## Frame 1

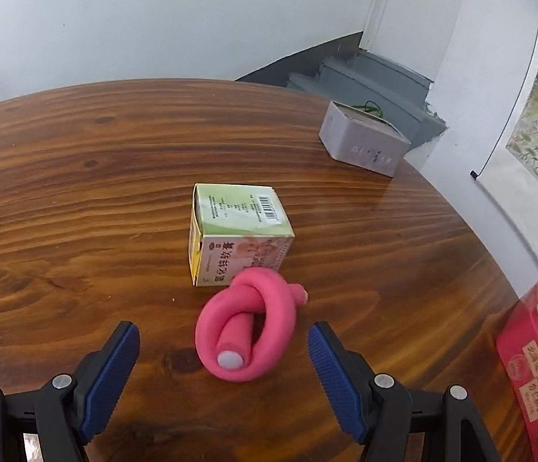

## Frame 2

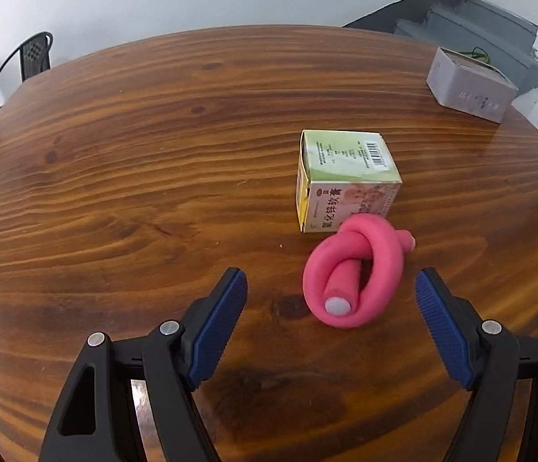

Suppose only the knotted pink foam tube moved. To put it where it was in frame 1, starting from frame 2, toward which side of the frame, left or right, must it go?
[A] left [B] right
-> [A] left
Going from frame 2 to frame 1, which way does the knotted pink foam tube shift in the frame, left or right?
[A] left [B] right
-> [A] left
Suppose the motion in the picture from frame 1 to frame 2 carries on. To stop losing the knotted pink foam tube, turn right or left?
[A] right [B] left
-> [A] right
